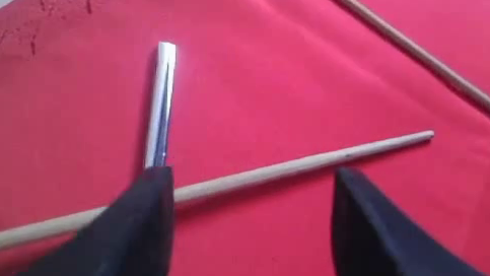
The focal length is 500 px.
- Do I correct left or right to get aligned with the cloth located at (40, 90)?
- Left
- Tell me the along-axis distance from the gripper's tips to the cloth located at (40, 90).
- 0.111 m
